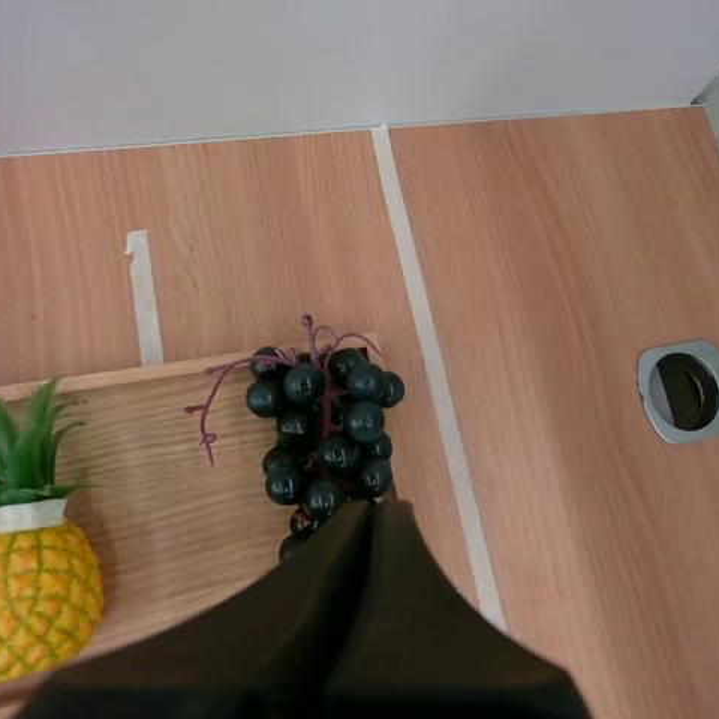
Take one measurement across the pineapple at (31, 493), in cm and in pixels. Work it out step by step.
Physical span ≈ 12.1 cm
Edges: (31, 396), (31, 673)
Span in the image = 673 − 396 = 277 px
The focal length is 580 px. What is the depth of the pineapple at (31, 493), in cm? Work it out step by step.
Depth = focal length × physical span ÷ span in the image = 580 × 12.1 ÷ 277 = 25.3 cm
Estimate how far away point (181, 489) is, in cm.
31.8
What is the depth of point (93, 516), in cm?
30.6
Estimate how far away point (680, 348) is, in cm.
40.9
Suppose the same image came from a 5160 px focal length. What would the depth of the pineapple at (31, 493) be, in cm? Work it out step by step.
Depth = focal length × physical span ÷ span in the image = 5160 × 12.1 ÷ 277 = 225.4 cm
